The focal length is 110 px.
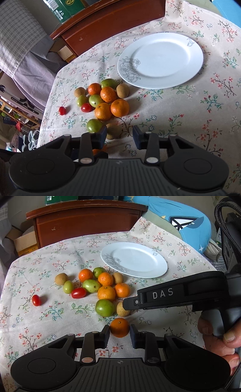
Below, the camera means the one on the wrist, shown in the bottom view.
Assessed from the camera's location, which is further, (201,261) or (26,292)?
(201,261)

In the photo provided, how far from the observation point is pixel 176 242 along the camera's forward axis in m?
0.33

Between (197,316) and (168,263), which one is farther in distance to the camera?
(168,263)

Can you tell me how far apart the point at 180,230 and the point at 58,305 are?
42.8cm

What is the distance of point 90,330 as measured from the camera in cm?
17.4

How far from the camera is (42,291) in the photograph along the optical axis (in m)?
0.21

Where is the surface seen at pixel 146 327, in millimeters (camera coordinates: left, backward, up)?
(-46, -191, -47)

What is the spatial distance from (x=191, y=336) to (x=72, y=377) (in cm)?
22.0

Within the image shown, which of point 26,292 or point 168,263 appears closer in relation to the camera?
point 26,292

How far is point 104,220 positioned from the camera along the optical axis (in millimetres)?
365

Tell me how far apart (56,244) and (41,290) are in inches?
8.81

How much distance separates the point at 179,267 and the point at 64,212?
0.45 m

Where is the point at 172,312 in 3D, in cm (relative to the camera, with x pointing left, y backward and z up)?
(-10.8, -21.8, -2.6)

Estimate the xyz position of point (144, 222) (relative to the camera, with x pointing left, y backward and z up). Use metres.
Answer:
(-0.098, -0.387, 0.328)

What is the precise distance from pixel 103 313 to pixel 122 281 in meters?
0.09

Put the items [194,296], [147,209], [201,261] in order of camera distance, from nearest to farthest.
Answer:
[194,296] → [201,261] → [147,209]

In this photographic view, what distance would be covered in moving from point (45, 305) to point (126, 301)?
0.535 feet

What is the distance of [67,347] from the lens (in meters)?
0.07

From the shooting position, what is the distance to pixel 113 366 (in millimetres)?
56

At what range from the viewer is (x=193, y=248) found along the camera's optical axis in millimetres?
291

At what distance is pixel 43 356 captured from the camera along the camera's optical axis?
0.178ft

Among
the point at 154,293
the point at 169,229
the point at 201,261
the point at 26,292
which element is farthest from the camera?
the point at 169,229

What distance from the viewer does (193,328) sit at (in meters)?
0.20
